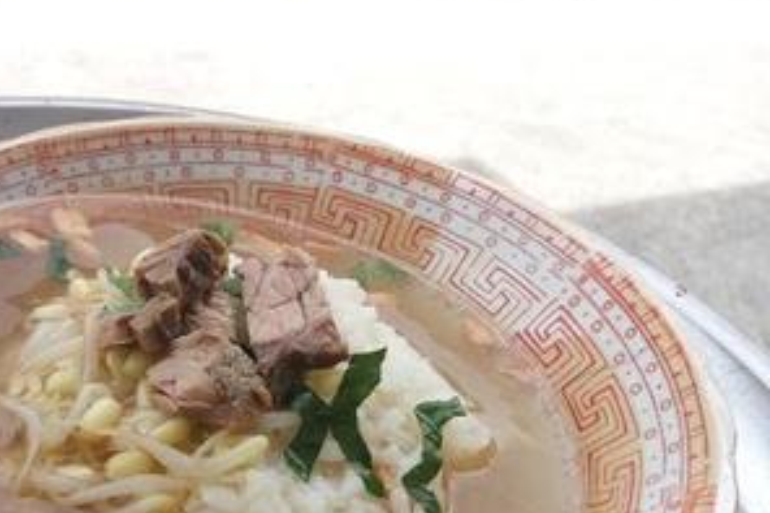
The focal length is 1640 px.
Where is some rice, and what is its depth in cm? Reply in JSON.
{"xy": [334, 488], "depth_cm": 31.2}
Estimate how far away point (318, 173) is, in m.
0.370
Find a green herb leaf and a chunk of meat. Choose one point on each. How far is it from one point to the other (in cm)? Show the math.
Green herb leaf: at (339, 423), depth ≈ 31.8 cm
Chunk of meat: at (287, 318), depth ≈ 31.1 cm
Difference in the image plane ≈ 2.3 cm
Depth difference = 31.8 − 31.1 = 0.7 cm
Distance = √(difference in the image plane² + depth difference²) = √(2.3² + 0.7²) = 2.4 cm
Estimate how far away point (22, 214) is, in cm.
34.7
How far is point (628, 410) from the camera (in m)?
0.318
